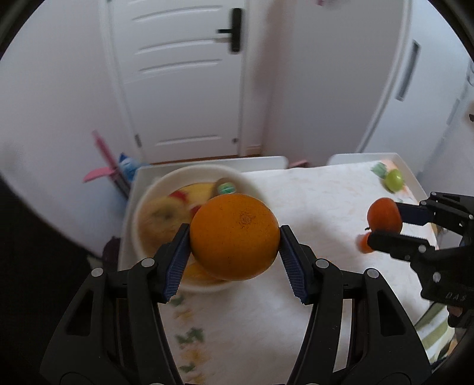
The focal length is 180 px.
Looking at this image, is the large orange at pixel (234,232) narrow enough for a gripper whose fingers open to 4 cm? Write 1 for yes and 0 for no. 0
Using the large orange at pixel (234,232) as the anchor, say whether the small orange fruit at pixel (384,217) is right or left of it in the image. Right
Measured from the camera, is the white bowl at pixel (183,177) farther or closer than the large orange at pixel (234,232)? Farther
